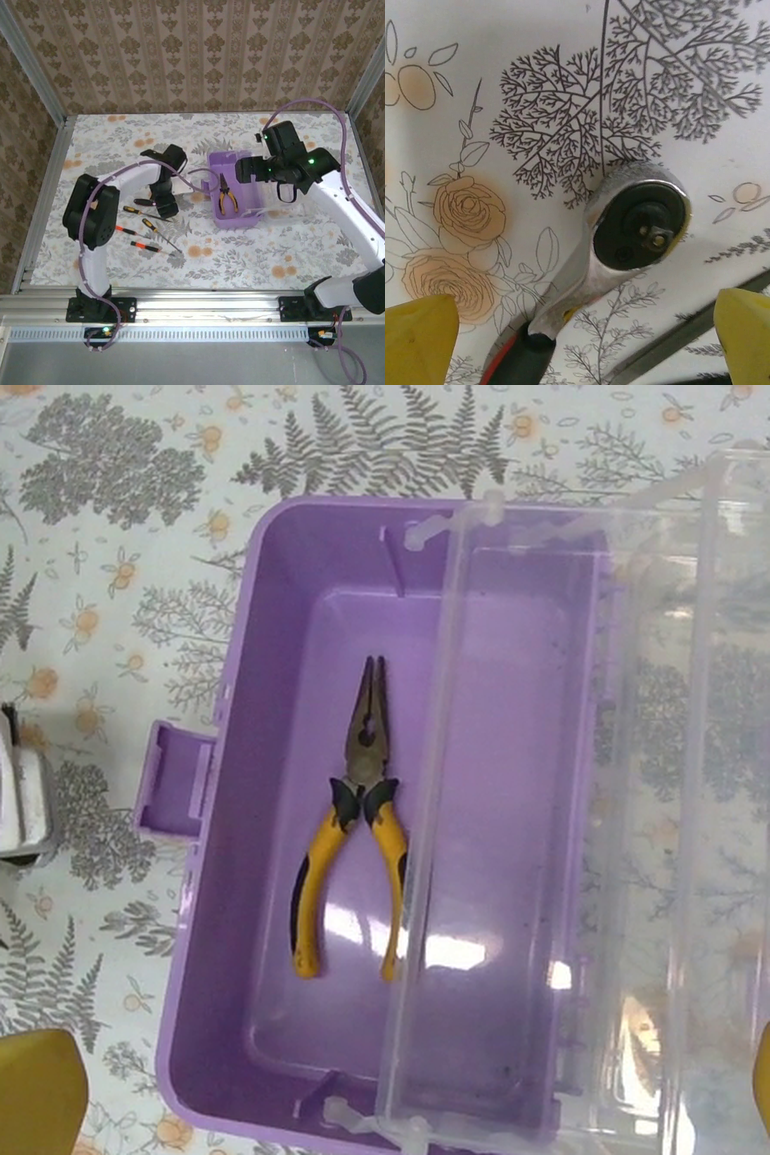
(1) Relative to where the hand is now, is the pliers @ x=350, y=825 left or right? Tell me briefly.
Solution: Going by the photo, left.
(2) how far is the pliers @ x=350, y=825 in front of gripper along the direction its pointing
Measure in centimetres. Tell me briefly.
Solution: Around 22.6 cm forward.
